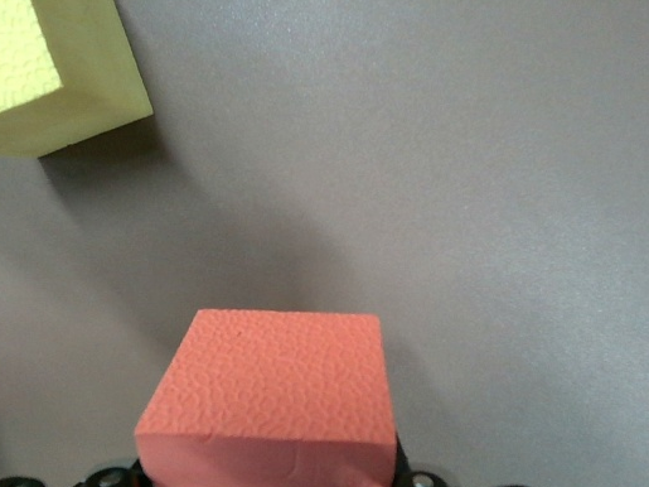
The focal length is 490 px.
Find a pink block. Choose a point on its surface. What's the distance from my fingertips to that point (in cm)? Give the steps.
Where the fingertips would meet: at (282, 451), depth ≈ 16.4 cm
Pink block: at (265, 432), depth ≈ 10.7 cm
Forward = object depth − fingertip depth = 10.7 − 16.4 = -5.7 cm
Right of the fingertips ≈ 0.0 cm
Down from the fingertips ≈ -2.6 cm
Straight-line distance = √(forward² + right² + down²) = √((-5.7)² + 0.0² + (-2.6)²) = 6.3 cm
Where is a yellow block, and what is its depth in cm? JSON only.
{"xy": [22, 68], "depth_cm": 14.5}
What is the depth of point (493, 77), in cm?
19.2
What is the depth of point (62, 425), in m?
0.246
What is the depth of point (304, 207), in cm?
21.0
